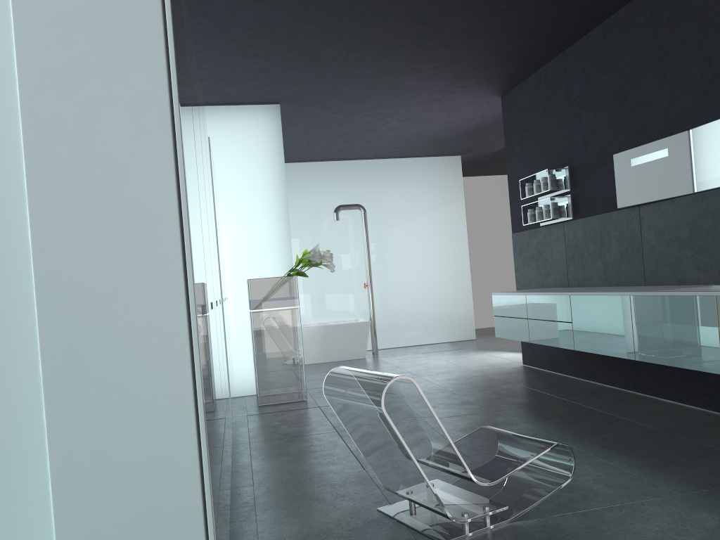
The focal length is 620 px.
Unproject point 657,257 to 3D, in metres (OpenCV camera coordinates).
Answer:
(2.77, -0.24, 5.79)

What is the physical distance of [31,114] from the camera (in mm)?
1601

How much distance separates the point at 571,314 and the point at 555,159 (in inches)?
92.6

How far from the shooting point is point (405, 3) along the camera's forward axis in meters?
5.56

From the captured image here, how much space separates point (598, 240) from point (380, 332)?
20.4 ft

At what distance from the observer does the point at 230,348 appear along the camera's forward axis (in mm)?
6895

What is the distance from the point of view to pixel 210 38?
5.96m

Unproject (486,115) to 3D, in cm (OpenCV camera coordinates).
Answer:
(197, -262, 974)

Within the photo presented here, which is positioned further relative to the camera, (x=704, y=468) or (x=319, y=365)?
(x=319, y=365)

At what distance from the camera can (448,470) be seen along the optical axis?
338 centimetres

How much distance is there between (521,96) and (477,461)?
19.6 feet

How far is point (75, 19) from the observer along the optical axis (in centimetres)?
163

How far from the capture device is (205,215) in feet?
9.22

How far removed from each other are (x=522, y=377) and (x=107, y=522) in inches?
264

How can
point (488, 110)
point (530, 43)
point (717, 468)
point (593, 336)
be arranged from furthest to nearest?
point (488, 110) > point (530, 43) > point (593, 336) > point (717, 468)

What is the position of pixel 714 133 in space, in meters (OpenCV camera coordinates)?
(2.83, -1.20, 4.98)

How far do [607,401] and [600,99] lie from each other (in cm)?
309

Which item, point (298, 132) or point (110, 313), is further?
point (298, 132)

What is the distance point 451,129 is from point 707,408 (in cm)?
643

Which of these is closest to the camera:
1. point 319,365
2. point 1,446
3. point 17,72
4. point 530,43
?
point 1,446

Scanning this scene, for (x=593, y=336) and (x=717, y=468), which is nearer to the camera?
(x=717, y=468)

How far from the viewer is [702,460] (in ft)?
13.3

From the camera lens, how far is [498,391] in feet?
23.0
